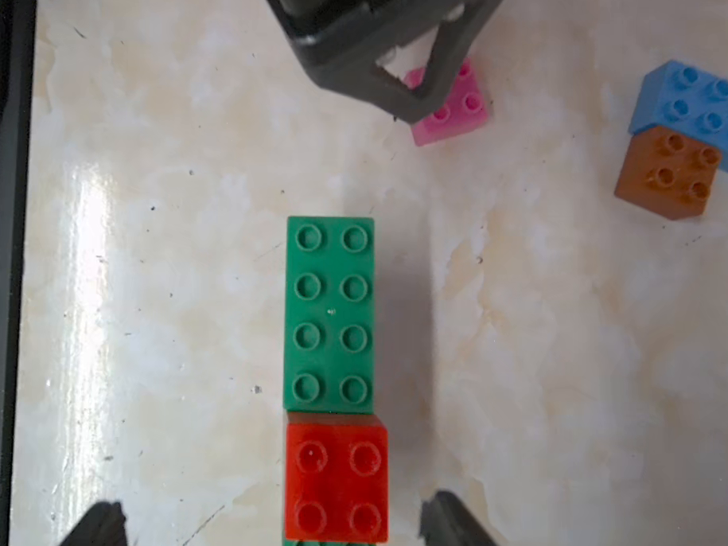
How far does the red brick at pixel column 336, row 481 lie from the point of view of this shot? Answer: 168 millimetres
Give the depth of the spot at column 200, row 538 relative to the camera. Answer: 251 millimetres
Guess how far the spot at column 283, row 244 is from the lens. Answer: 265 millimetres
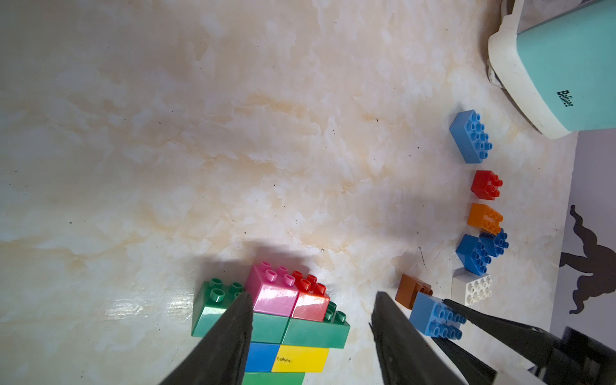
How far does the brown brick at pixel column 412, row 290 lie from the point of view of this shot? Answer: 250 millimetres
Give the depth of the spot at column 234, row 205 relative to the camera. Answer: 169 millimetres
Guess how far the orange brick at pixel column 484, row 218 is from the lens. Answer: 309 millimetres
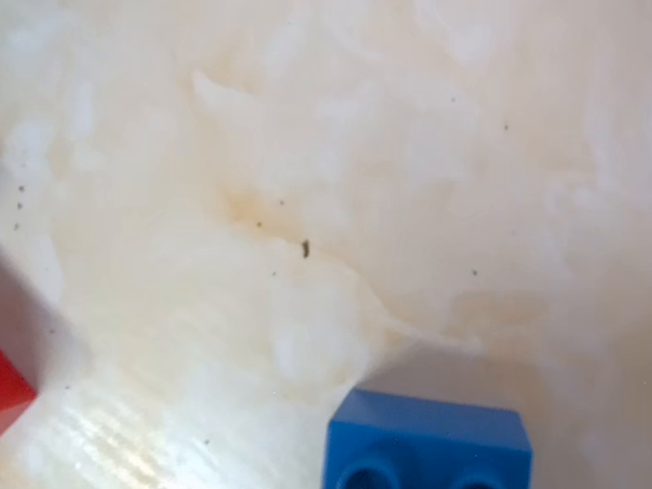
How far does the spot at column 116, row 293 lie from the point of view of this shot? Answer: 118 millimetres
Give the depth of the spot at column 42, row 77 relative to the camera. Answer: 123 millimetres
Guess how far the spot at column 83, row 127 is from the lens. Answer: 121 millimetres
